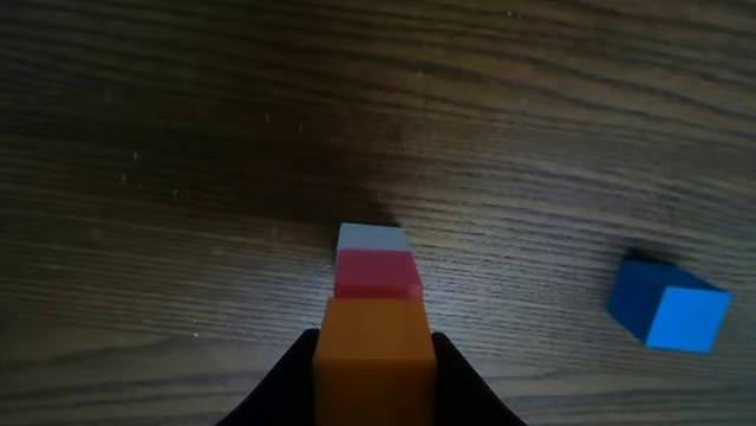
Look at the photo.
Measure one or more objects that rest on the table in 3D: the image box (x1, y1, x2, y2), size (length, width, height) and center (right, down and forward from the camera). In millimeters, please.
1. blue cube: [607, 260, 731, 353]; [28, 27, 26]; [116, 36, 159] mm

